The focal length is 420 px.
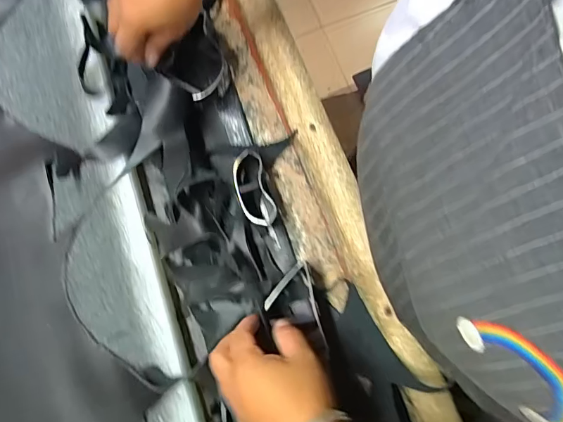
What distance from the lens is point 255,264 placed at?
0.45m

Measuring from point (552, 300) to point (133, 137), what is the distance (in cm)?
41.9

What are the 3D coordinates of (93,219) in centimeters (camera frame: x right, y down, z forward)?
(-21.1, 1.0, 45.0)

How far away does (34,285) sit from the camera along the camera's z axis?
43.2 centimetres

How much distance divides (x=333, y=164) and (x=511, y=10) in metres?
0.25

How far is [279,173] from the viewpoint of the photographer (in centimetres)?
47.8

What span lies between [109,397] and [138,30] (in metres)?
0.37

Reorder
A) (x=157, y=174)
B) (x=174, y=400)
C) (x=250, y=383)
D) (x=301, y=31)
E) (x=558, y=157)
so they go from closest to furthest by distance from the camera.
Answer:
(x=558, y=157) → (x=250, y=383) → (x=174, y=400) → (x=157, y=174) → (x=301, y=31)

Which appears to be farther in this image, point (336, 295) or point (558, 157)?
point (336, 295)

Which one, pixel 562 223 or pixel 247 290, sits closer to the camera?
pixel 562 223

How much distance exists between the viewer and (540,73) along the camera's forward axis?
18.7cm

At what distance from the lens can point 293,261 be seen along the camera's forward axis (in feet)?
1.48

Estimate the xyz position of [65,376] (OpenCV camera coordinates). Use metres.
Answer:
(-0.226, 0.174, 0.418)

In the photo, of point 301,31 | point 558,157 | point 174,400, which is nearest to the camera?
point 558,157

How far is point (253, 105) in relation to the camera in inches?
19.66

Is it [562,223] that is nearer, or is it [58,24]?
[562,223]

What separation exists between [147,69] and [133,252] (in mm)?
208

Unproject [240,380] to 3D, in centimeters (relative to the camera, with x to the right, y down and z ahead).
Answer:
(-3.3, 13.5, 32.9)

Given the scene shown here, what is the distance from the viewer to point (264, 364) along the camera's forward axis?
1.077 feet

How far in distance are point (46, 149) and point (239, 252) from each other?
0.26 metres

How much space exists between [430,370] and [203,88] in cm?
38.1

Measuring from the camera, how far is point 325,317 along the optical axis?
0.44 m

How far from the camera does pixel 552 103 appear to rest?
0.18 meters
